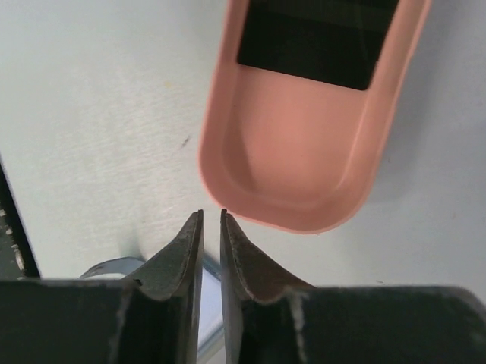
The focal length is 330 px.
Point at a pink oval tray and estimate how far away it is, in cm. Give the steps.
Location: (295, 129)
Endpoints: (212, 86), (391, 122)
Apparent size = √((391 - 212)² + (122 - 86)²) = 183 px
Actual size ≈ 11.3 cm
Distance from the camera = focal length × actual size / apparent size = 330 × 11.3 / 183 = 20.4 cm
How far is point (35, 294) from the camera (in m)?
0.033
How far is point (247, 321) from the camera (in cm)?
4.9
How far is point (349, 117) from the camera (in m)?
0.214
